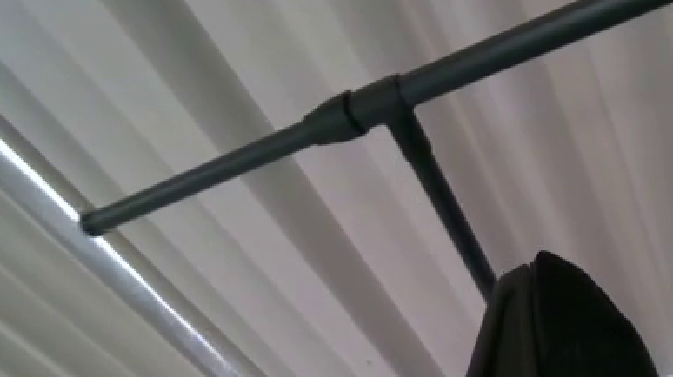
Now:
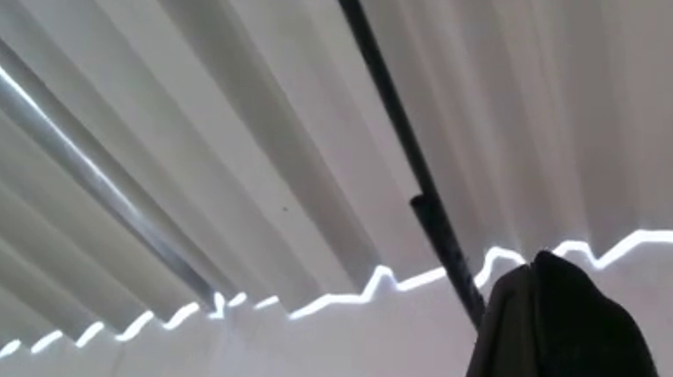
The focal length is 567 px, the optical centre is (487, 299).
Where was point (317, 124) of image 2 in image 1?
[401, 278]
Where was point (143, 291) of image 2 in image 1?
out of view
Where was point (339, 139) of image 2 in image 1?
[424, 291]
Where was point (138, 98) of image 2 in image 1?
[227, 266]
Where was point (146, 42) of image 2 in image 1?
[236, 217]
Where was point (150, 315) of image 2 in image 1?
out of view
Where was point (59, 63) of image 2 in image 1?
[158, 240]
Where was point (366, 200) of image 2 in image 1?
[452, 347]
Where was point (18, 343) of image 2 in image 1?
out of view
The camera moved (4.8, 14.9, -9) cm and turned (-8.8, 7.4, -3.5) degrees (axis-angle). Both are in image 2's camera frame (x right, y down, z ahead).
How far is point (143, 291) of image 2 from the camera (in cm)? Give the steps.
Match in image 1: out of view, so can't triangulate
Estimated depth ≈ 180.0 cm
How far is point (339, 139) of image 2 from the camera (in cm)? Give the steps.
Match in image 1: (424, 291)
Lens distortion: small
With the camera's turn undone = (424, 291) rotated by (8.8, -7.4, 3.5) degrees = (350, 195)
Shift in y = 195 − 139 = 56 px
Pixels from centre = 195 − 299 = -104 px
Depth = (focal length × move down − pixels from centre × move ahead) / shift = (567 × 14.9 − (-104) × (-9)) / 56 = (8448.3 − 936) / 56 = 7512.3 / 56 = 134.1 cm
